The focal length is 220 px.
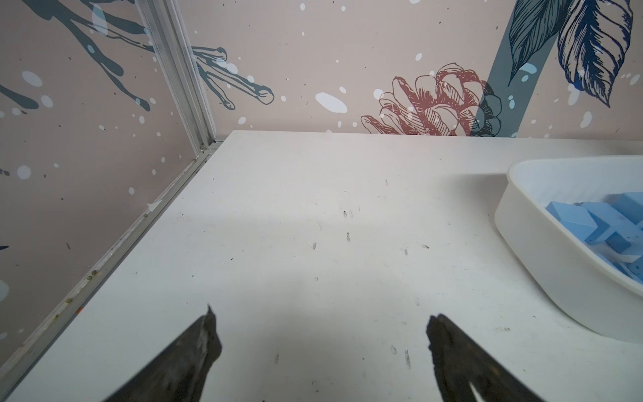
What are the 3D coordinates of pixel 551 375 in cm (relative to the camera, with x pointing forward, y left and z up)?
(16.2, -16.6, -12.0)

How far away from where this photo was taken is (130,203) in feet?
1.105

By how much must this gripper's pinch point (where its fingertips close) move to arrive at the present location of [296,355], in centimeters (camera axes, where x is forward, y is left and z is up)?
(7.8, 1.8, -6.4)

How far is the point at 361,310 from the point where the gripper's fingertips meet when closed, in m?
0.116

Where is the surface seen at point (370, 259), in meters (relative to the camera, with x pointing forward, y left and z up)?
(0.235, -0.053, -0.061)

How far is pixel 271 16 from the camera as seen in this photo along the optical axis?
37.0cm

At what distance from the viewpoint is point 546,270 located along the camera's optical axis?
19.5 centimetres

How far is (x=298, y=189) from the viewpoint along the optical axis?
0.323 meters

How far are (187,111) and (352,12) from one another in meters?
0.341

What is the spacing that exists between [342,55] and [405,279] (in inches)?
14.08

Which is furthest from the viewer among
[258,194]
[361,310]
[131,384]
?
[258,194]

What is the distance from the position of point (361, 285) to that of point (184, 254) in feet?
0.618

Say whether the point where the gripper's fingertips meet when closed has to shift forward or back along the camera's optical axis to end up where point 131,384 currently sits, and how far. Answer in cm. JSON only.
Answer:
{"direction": "back", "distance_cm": 3.4}

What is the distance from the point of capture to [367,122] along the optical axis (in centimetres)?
45.7

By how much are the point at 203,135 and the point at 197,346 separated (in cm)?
46.5

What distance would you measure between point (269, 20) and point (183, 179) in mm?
293

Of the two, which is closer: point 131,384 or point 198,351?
point 131,384

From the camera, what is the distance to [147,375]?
2.50 inches

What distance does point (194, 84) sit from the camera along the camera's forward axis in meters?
0.427

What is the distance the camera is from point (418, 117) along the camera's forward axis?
446mm

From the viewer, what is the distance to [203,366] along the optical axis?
0.281ft

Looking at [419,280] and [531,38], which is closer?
[419,280]

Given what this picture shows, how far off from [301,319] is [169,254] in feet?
0.524

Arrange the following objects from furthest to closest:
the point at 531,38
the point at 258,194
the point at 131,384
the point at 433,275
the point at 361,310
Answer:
the point at 531,38 → the point at 258,194 → the point at 433,275 → the point at 361,310 → the point at 131,384

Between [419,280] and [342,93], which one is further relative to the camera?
[342,93]

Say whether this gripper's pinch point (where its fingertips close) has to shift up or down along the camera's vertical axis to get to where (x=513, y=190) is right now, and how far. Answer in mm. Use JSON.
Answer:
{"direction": "up", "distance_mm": 56}

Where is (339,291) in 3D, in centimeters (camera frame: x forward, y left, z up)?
(21.0, -1.8, -8.3)
